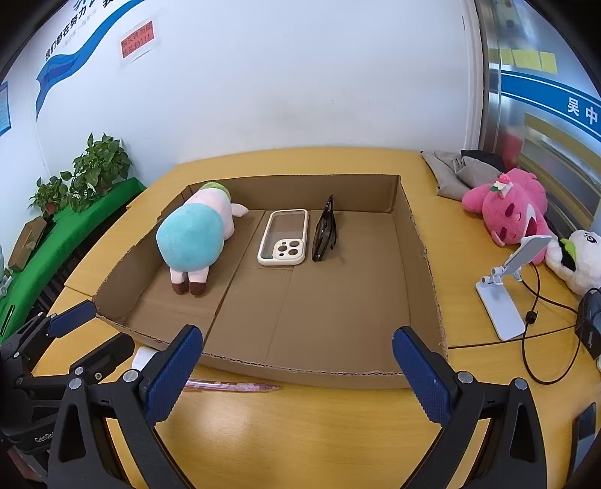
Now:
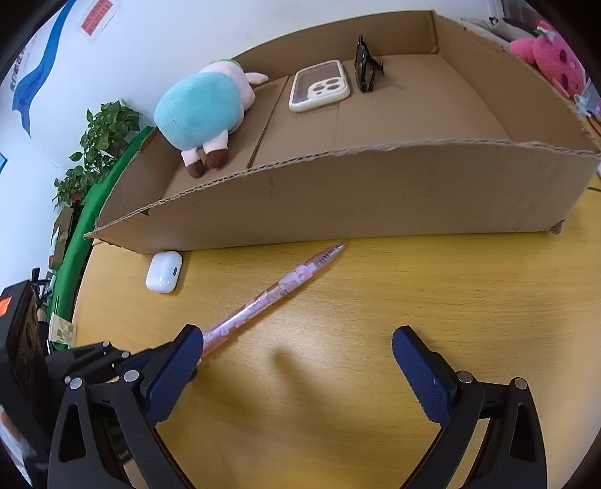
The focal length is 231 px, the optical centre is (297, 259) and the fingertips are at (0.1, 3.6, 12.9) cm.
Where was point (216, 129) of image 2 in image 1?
[201, 265]
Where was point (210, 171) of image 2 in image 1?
[189, 294]
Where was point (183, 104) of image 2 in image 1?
[182, 241]
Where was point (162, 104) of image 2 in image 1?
[166, 230]
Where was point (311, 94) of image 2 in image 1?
[275, 253]
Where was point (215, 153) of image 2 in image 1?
[197, 284]
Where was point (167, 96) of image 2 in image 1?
[171, 224]
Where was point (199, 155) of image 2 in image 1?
[183, 278]
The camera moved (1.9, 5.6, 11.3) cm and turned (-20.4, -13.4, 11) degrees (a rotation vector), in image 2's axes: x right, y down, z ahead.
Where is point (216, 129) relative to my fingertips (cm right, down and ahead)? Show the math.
Match in image 1: (201, 265)
Lens distortion: too large to triangulate
Estimated depth ≈ 21.3 cm
Right of the camera ≈ -8.8 cm
Down from the camera ≈ -14.2 cm
Offset = (right, down, depth) − fingertips = (-8.8, -14.2, 21.3) − (0.1, 3.6, 12.9) = (-8.9, -17.8, 8.4) cm
Would the fingertips close on that exact spot? no
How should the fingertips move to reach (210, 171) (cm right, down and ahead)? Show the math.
Match in image 1: (189, 294)
Lens distortion: too large to triangulate
Estimated depth ≈ 24.3 cm
Right of the camera ≈ -10.2 cm
Down from the camera ≈ -10.3 cm
Offset = (right, down, depth) − fingertips = (-10.2, -10.3, 24.3) − (0.1, 3.6, 12.9) = (-10.3, -13.9, 11.4) cm
Would the fingertips close on that exact spot? no
